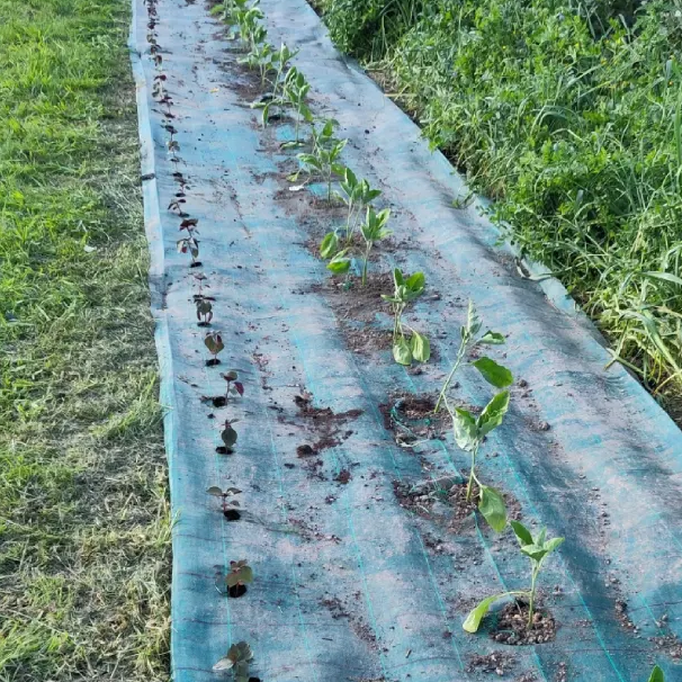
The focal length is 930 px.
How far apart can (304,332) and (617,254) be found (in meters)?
1.20

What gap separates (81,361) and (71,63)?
3.04m

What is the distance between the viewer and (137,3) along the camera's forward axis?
676 centimetres

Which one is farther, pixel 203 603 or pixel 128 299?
pixel 128 299

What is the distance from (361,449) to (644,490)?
2.65 ft

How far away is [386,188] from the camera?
438 centimetres

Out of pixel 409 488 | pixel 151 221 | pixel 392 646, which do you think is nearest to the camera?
pixel 392 646

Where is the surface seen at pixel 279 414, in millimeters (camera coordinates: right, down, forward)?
(-188, 227, 2887)

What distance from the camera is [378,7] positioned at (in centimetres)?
588

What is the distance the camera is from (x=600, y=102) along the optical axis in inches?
152

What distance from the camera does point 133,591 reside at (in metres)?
2.31

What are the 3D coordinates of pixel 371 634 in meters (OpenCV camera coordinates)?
(0.07, 0.68, 2.17)

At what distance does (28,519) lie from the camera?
2.52 m

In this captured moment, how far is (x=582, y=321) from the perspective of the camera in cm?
334

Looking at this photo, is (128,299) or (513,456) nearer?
(513,456)

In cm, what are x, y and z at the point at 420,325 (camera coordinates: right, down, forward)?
(29, -6, 335)

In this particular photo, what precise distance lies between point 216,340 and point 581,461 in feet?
4.00

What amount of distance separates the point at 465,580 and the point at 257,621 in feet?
1.71

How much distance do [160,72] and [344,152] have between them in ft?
4.71

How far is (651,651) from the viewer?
2102 millimetres

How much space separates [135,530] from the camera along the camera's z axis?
2480 millimetres

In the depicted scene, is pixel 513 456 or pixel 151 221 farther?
pixel 151 221

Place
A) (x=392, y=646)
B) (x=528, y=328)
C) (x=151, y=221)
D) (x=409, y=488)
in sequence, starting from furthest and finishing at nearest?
(x=151, y=221), (x=528, y=328), (x=409, y=488), (x=392, y=646)
